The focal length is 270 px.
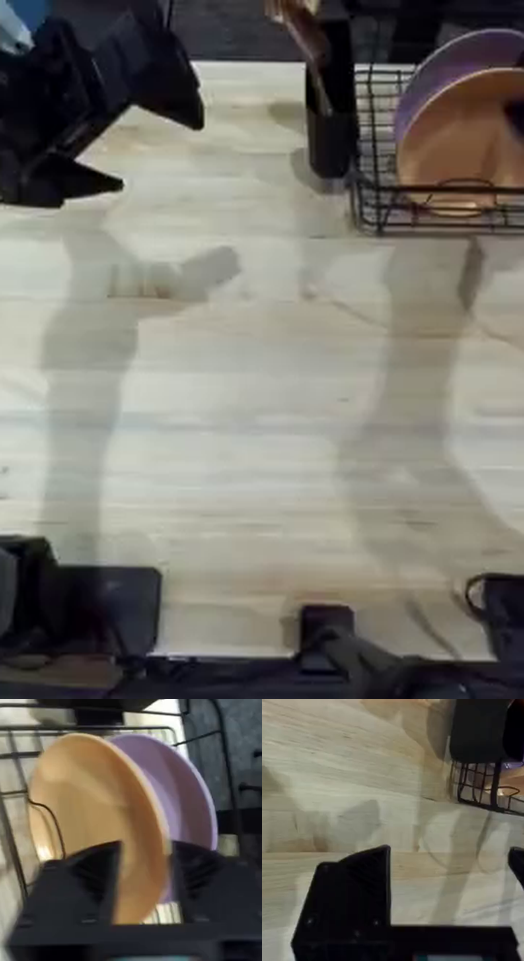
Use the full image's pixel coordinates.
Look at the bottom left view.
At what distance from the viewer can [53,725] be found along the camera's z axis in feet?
1.028

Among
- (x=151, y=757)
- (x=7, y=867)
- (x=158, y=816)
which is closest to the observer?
(x=158, y=816)

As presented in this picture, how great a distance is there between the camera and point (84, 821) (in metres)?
0.249

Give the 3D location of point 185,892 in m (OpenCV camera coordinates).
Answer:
(0.026, 0.030, 0.128)

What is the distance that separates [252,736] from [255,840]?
0.928 metres

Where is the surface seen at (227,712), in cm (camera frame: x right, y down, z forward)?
(78.4, -95.7, 211.7)

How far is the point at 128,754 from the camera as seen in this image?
270mm

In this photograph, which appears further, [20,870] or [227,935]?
[20,870]

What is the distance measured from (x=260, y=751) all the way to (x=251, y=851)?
0.880 metres

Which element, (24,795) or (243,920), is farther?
(24,795)

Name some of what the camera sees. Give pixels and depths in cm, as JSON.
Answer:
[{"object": "purple plate", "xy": [179, 808], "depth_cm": 26.0}]

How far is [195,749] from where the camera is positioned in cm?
187.1

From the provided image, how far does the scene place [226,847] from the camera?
184.3cm

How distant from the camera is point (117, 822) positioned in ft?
0.729

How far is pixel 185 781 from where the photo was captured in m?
0.241

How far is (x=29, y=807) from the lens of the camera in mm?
282

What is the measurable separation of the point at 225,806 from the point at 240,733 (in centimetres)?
68.0

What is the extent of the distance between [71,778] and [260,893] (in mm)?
180
